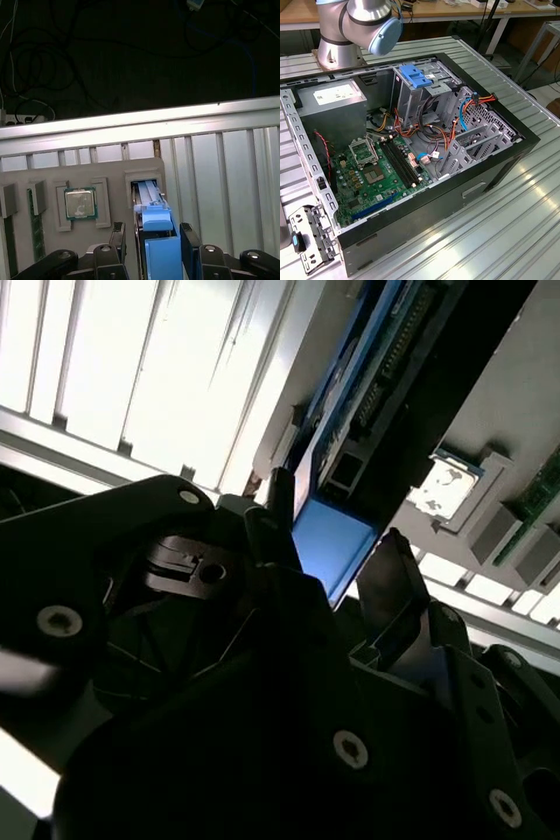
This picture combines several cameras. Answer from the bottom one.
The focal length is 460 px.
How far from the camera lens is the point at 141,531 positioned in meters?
0.092

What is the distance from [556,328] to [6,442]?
0.316 m

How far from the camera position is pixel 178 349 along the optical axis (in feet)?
0.822

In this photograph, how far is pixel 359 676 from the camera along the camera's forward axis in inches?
3.47

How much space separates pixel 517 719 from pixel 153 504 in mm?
95

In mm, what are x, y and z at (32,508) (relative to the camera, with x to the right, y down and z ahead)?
(-652, -137, 1231)

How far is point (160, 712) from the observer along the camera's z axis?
0.219ft

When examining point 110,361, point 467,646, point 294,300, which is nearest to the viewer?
point 467,646

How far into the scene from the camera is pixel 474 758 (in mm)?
72

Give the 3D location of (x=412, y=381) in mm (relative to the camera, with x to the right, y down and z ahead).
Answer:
(31, -43, 108)

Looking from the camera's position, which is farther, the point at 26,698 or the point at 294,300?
the point at 294,300

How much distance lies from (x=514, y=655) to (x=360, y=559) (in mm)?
47

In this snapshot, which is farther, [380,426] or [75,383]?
[75,383]

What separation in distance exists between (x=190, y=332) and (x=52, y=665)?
0.229 meters

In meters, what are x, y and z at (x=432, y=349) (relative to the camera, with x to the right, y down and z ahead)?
(0.035, -0.048, 0.104)

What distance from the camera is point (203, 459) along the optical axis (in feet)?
0.924

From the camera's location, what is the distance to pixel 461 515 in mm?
272

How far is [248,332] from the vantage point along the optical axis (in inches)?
9.61

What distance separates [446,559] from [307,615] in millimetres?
236

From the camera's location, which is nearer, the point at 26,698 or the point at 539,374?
the point at 26,698

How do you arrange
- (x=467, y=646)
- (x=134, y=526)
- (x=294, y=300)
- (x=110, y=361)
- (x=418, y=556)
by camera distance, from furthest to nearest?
(x=418, y=556) > (x=110, y=361) > (x=294, y=300) > (x=467, y=646) > (x=134, y=526)

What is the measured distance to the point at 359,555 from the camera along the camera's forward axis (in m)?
0.126
